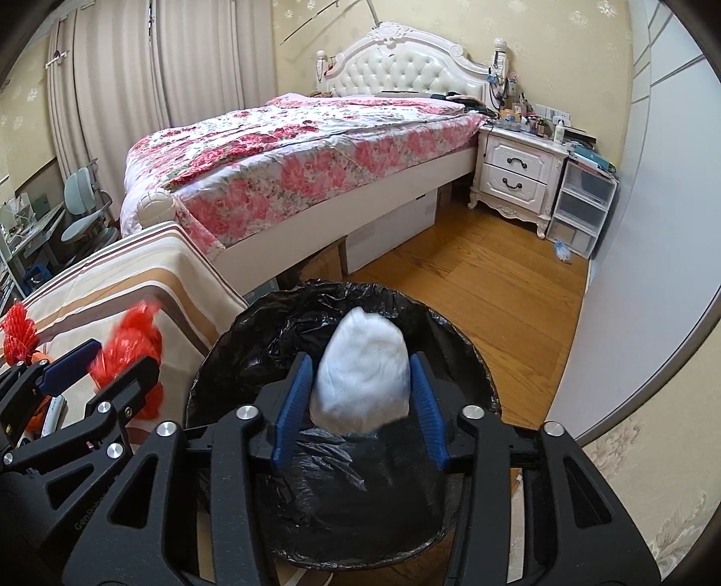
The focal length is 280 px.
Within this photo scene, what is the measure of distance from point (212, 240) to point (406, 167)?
0.782m

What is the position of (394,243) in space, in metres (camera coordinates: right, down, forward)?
(0.155, -0.223, 1.275)

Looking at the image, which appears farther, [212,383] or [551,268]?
[551,268]

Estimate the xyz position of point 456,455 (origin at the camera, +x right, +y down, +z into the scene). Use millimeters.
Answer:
(24, 42, 60)

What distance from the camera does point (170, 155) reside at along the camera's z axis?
0.717 m

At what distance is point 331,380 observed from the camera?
0.101 metres

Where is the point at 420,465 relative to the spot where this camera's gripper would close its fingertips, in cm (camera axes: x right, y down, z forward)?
(5.1, 11.9, 7.9)

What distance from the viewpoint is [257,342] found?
0.272m

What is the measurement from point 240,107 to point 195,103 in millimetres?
516

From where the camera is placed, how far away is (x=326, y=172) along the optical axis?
0.758 meters

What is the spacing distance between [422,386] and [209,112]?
3.057m

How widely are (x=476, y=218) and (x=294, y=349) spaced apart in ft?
5.017

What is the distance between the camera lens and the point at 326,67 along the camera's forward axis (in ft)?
6.804

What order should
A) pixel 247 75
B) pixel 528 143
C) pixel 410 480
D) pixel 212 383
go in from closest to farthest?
pixel 410 480
pixel 212 383
pixel 528 143
pixel 247 75

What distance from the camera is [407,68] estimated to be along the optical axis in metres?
1.582

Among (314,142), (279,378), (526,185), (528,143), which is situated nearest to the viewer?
(279,378)

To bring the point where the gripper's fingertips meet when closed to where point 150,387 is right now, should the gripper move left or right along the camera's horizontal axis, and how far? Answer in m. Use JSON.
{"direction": "left", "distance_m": 0.105}

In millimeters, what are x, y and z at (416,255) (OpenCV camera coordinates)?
(253, -163, 1256)

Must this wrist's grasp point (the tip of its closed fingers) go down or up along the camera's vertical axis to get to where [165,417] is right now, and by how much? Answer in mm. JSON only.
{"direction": "down", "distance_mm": 58}

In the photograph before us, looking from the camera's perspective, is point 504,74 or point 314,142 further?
point 504,74

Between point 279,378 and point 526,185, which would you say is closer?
point 279,378

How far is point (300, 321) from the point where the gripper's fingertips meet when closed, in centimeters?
16.9

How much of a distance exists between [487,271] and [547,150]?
749 mm

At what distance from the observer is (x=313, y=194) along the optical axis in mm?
768

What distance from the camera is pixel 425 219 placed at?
136.4 cm

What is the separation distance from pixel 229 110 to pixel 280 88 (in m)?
0.664

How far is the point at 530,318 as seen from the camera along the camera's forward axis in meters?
0.940
